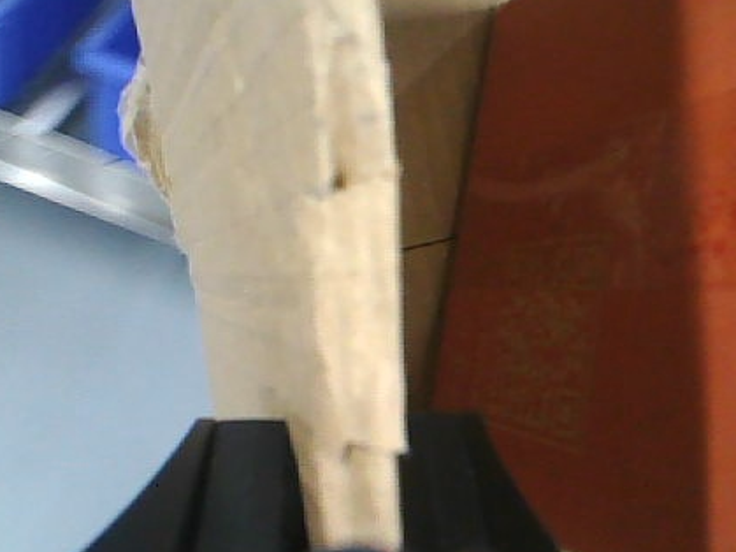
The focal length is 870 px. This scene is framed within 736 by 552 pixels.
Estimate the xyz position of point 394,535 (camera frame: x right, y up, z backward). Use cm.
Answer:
(0.2, -2.3, -7.9)

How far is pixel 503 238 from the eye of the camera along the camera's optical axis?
0.262 m

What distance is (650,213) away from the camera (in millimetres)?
207

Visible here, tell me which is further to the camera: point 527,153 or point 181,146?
point 527,153

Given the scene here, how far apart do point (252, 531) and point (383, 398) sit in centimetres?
1.8

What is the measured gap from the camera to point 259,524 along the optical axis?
8.5 centimetres

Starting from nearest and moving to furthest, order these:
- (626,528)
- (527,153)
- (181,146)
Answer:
(181,146), (626,528), (527,153)

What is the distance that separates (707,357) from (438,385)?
11.4 centimetres

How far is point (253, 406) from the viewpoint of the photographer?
119 millimetres

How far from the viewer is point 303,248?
0.087 metres

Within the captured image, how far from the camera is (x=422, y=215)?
0.939 ft

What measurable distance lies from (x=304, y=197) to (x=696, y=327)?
4.87 inches

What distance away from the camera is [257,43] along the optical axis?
0.308ft

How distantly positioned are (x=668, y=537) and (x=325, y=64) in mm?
141

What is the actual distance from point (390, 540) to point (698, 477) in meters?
0.116

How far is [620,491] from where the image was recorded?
199 mm

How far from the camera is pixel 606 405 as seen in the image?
210 mm

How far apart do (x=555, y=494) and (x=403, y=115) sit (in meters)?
0.129

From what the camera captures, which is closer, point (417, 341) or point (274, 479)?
point (274, 479)

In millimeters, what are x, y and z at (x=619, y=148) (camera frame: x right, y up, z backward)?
(64, 33, -223)

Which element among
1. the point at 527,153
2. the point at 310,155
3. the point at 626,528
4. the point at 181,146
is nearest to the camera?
the point at 310,155

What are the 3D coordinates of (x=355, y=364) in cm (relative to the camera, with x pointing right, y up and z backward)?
(-0.1, -0.8, -8.3)

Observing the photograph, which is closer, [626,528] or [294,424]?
[294,424]
